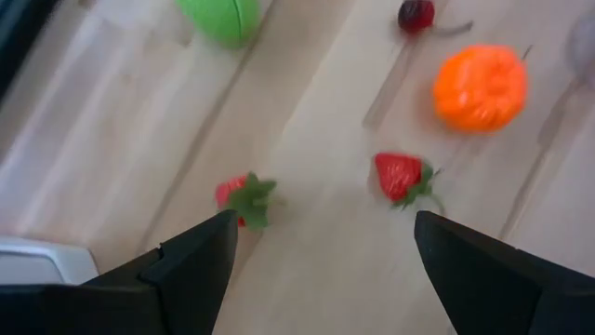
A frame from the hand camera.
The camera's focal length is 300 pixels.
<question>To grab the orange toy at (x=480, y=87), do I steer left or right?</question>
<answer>right</answer>
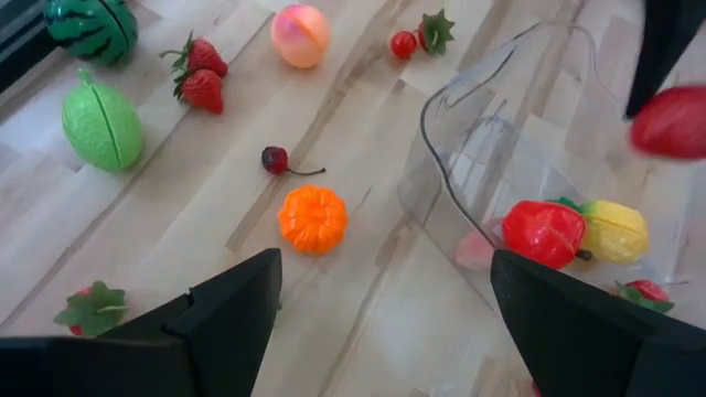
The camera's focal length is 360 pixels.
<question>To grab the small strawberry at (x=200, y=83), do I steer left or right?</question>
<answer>left</answer>
